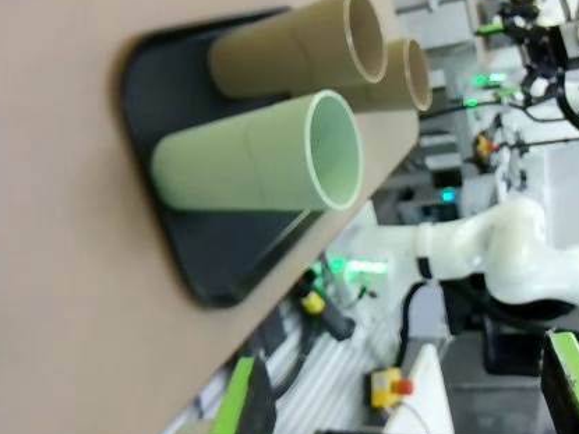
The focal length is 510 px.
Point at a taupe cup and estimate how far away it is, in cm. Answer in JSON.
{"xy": [307, 49], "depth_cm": 42.2}
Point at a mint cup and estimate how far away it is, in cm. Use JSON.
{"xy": [289, 155], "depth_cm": 32.9}
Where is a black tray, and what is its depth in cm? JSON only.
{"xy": [228, 251], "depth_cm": 48.3}
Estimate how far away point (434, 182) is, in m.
2.67
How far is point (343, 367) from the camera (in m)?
0.97
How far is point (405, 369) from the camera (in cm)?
124.1
